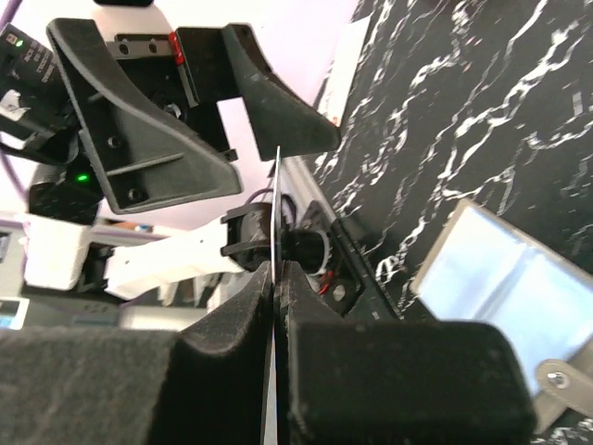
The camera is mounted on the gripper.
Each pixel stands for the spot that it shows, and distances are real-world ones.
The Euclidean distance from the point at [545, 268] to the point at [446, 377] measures 28.0 cm.
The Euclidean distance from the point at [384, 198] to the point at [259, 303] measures 36.1 cm.
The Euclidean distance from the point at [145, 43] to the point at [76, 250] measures 27.2 cm.
